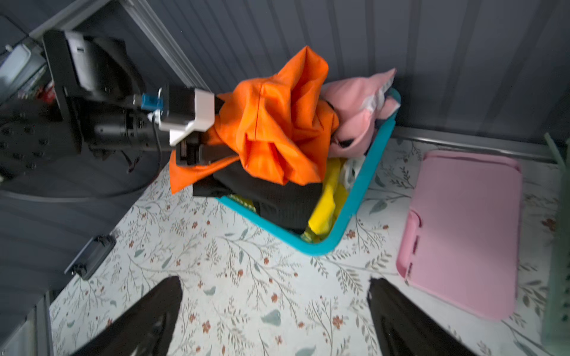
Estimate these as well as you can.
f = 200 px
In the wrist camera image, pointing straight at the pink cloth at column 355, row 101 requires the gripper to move up.
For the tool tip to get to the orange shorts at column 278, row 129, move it 0.00 metres to the left, 0.04 metres up and 0.12 metres forward.
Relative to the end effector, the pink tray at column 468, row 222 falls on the right.
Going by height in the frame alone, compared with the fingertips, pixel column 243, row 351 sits lower.
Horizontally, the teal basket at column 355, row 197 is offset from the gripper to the right.
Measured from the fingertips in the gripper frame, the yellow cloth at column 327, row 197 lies 0.06 metres to the right, 0.05 metres down and 0.15 metres forward.
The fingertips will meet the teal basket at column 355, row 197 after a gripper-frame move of 0.09 metres to the right, 0.04 metres down and 0.14 metres forward.
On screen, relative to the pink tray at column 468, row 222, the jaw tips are lower.
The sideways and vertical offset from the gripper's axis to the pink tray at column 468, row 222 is 0.24 metres to the right and 0.07 metres down.
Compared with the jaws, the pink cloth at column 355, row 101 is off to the right.
